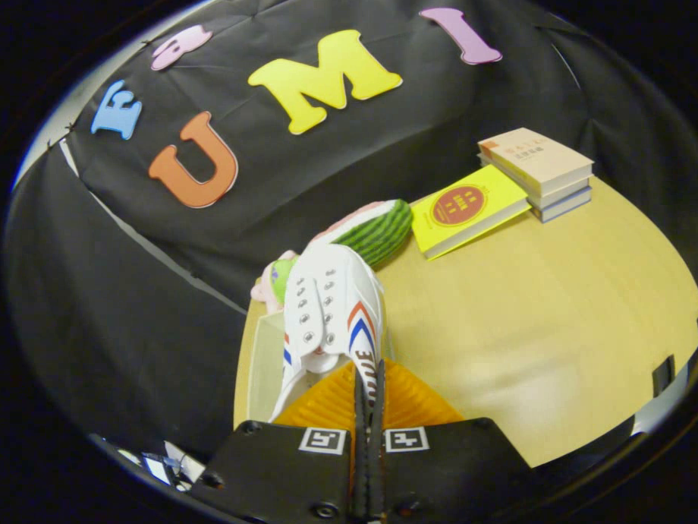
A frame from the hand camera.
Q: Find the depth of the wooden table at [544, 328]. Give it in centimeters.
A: 28.3 centimeters
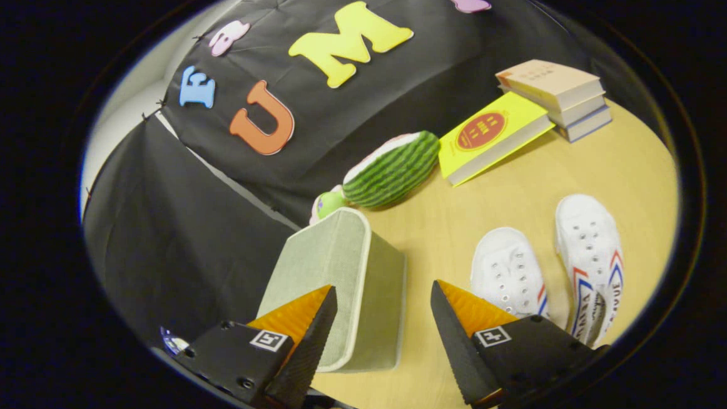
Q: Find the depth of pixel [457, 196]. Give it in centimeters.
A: 37.7 centimeters
